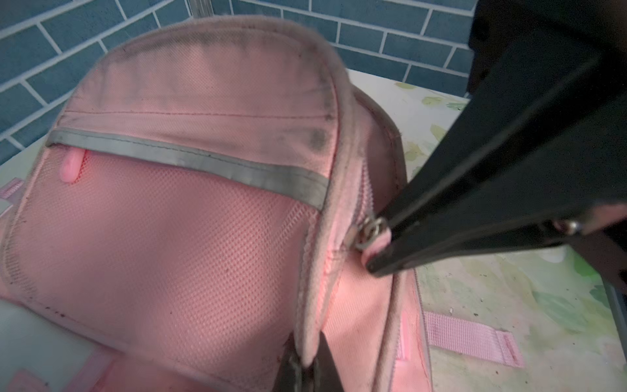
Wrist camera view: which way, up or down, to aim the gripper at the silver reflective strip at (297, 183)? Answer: Move the hand up.
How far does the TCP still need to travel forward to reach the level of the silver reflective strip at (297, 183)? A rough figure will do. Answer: 1 centimeter in the pointing direction.
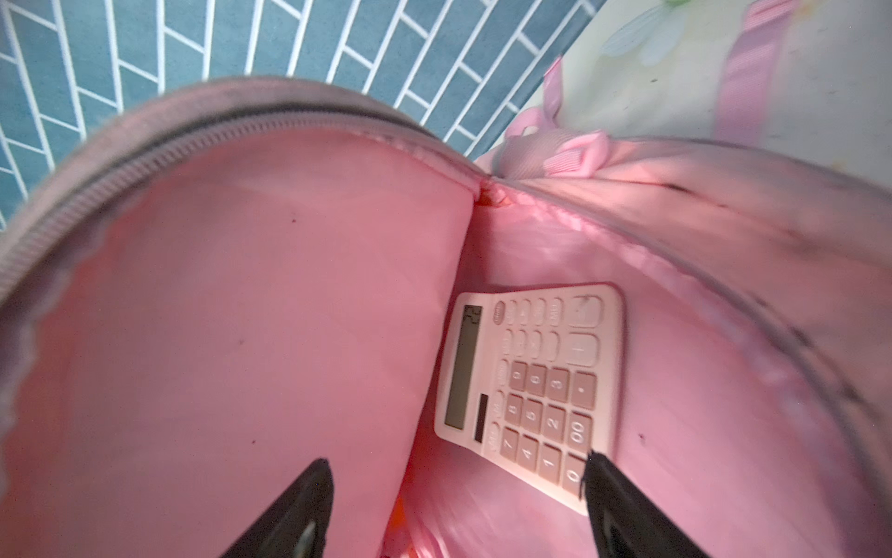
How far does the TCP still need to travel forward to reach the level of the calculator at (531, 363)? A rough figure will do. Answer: 10 centimeters in the pointing direction.
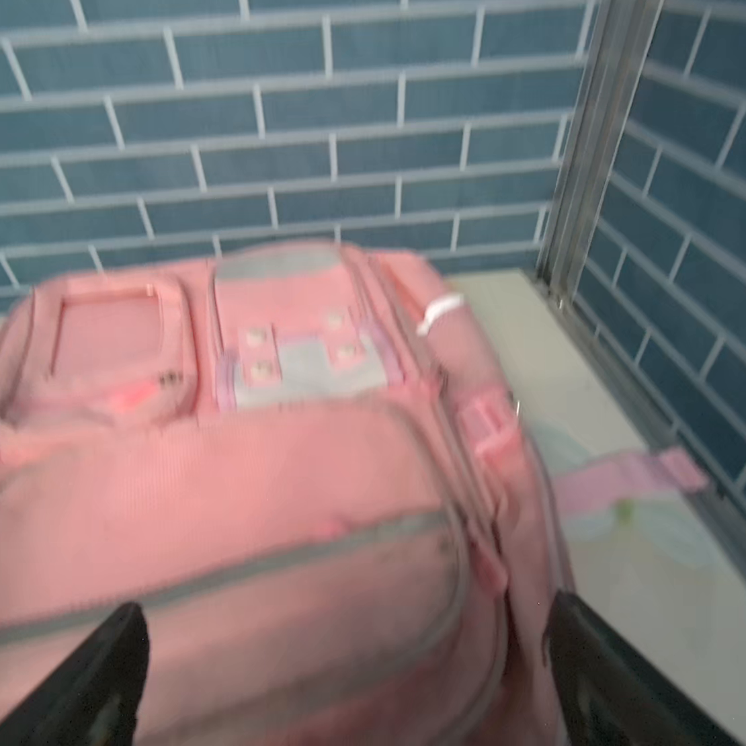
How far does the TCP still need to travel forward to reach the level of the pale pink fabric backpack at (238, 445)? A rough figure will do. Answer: 14 centimeters in the pointing direction.
